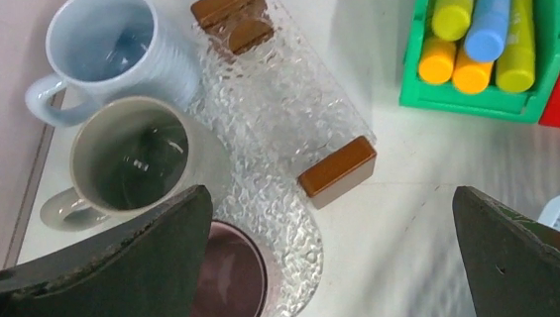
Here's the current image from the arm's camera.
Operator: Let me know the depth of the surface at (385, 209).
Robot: The surface at (385, 209) has a depth from the camera of 0.369 m.
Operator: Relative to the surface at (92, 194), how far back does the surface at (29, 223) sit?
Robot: Seen from the camera, the surface at (29, 223) lies further off than the surface at (92, 194) by about 0.091 m.
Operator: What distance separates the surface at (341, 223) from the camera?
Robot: The camera sees the surface at (341, 223) at a depth of 0.372 m.
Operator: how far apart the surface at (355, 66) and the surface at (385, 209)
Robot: A string stretched from the surface at (355, 66) to the surface at (385, 209) would measure 0.140 m.
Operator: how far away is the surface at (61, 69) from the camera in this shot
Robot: The surface at (61, 69) lies at roughly 0.353 m from the camera.
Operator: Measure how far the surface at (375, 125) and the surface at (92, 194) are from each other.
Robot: The actual distance between the surface at (375, 125) and the surface at (92, 194) is close to 0.237 m.
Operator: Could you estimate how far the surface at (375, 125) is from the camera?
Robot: Along the camera's viewing axis, the surface at (375, 125) is 0.388 m out.
